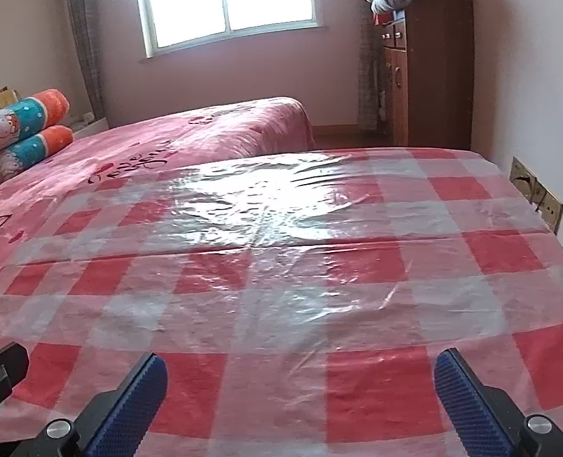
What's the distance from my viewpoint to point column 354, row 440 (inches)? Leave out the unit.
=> 5.2
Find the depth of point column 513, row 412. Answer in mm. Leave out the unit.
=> 64
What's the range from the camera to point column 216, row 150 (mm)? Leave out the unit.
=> 857
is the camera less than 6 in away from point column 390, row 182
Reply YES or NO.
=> NO.
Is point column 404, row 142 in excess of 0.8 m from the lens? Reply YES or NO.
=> YES.
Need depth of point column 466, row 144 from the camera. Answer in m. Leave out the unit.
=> 1.378
